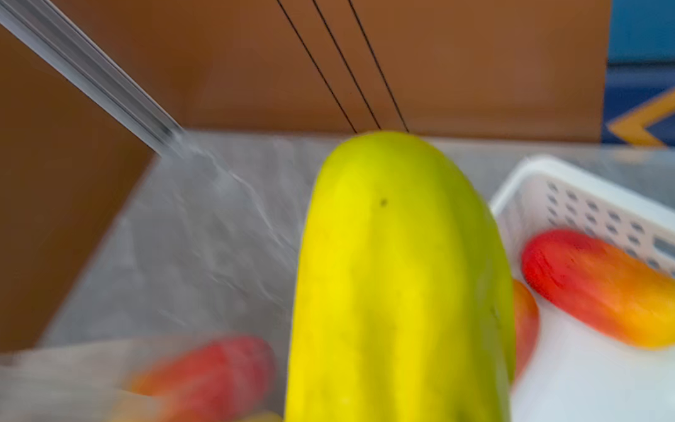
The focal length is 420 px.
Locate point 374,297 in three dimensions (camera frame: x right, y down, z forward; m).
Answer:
(0.007, 0.014, 0.072)

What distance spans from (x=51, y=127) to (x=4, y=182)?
8.2 cm

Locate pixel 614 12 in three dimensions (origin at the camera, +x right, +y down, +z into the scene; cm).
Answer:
(19.5, -13.0, 27.1)

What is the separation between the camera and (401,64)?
0.397 metres

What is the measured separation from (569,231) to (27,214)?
632mm

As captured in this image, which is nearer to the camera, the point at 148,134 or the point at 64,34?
the point at 64,34

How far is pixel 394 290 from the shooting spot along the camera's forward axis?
0.072 metres

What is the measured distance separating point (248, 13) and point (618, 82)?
34.1 centimetres

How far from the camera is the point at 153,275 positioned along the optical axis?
55.4cm

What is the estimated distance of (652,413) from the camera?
0.249 meters

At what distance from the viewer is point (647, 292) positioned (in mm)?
244

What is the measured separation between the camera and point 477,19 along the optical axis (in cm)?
32.3

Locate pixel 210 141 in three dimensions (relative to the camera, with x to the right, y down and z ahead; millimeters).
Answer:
(-177, -94, 651)

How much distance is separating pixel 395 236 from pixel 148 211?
0.611 meters

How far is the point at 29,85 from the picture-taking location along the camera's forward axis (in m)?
0.584

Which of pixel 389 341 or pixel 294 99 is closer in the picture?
pixel 389 341

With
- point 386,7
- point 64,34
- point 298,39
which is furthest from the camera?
point 64,34

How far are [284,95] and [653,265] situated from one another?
1.357 ft

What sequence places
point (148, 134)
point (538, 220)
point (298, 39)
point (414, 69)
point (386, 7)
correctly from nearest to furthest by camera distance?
point (538, 220)
point (386, 7)
point (414, 69)
point (298, 39)
point (148, 134)

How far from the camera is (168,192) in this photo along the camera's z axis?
2.065 feet

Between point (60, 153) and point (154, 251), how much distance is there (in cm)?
18.2

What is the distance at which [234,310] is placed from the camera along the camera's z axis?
1.532 ft
